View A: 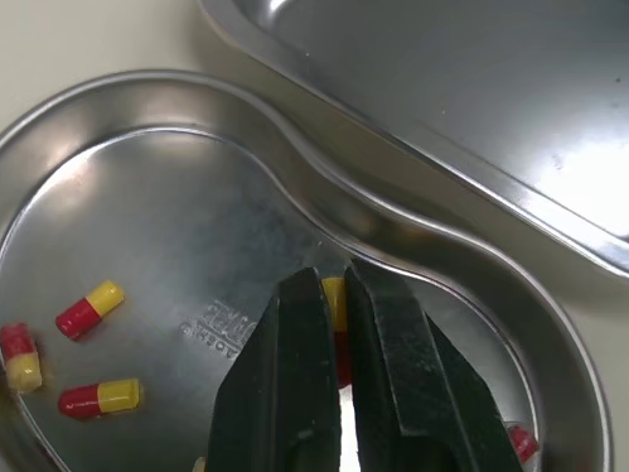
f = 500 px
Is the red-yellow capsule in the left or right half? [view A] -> Left.
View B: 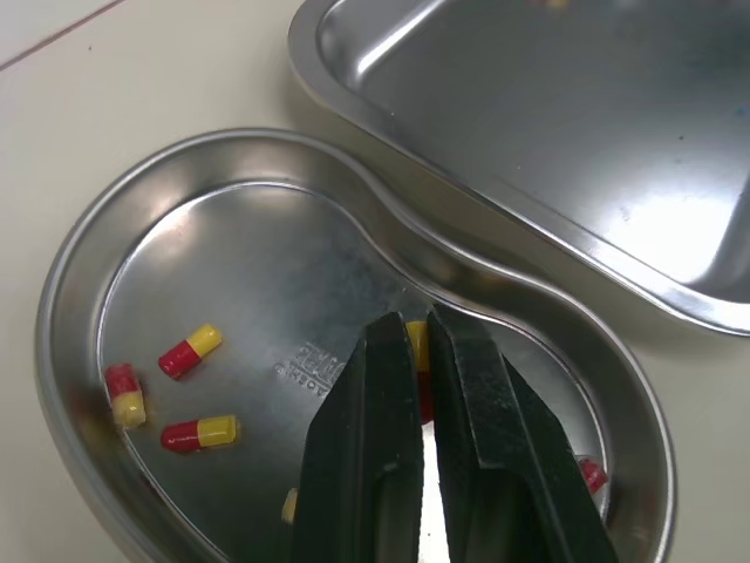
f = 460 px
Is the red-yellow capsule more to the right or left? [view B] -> Left.
